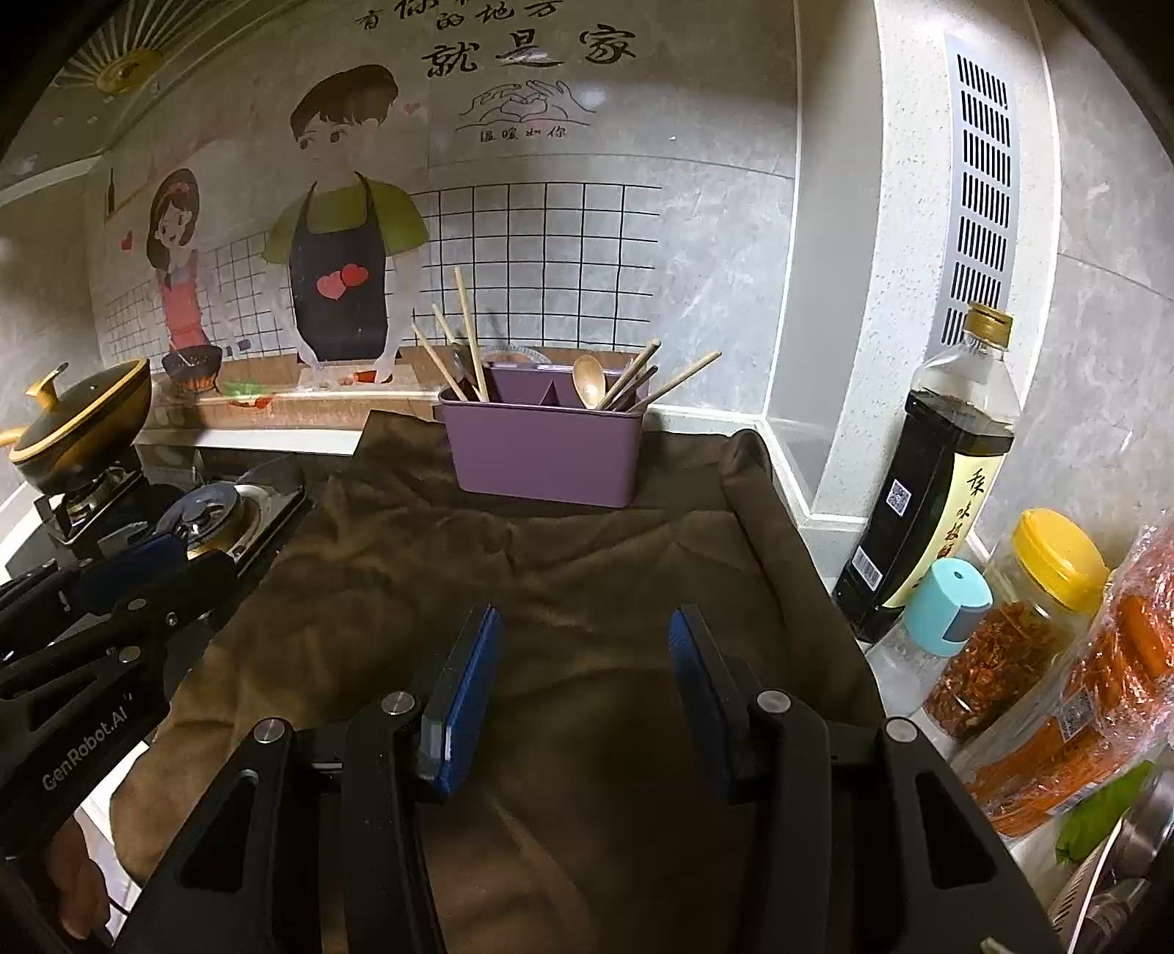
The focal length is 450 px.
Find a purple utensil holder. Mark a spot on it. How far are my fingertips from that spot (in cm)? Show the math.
Where the fingertips would meet: at (588, 622), depth ≈ 12.9 cm
Purple utensil holder: at (536, 445), depth ≈ 40.6 cm
Ahead = object depth − fingertip depth = 40.6 − 12.9 = 27.7 cm
Right of the fingertips ≈ -4.5 cm
Down from the fingertips ≈ -8.4 cm
Straight-line distance = √(ahead² + right² + down²) = √(27.7² + (-4.5)² + (-8.4)²) = 29.3 cm
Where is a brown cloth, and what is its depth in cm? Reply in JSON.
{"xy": [585, 833], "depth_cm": 19.2}
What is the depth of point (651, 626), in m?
0.319
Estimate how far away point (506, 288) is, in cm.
46.5
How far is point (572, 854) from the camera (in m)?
0.181
